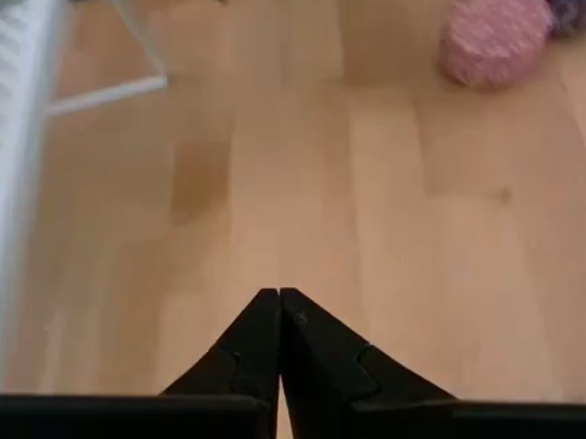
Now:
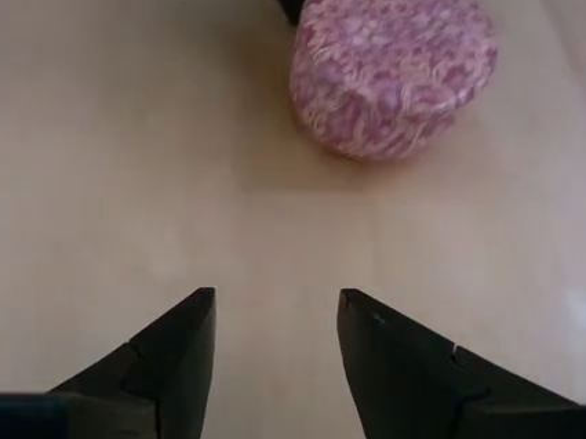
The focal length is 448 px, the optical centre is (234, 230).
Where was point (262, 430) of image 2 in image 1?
out of view
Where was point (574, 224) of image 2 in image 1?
out of view
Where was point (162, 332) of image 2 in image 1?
on the gripper
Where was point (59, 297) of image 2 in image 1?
out of view
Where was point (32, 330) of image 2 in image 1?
out of view
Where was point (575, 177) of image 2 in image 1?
out of view
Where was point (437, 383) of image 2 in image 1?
on the gripper
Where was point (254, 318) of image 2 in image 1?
out of view
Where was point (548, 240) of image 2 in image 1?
out of view
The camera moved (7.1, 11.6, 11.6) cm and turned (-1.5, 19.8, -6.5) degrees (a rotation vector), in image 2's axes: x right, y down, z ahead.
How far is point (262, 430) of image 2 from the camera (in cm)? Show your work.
Match in image 1: out of view, so can't triangulate
Estimated depth ≈ 12.8 cm
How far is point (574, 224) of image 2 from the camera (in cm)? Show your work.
Match in image 1: out of view, so can't triangulate
Estimated depth ≈ 16.2 cm
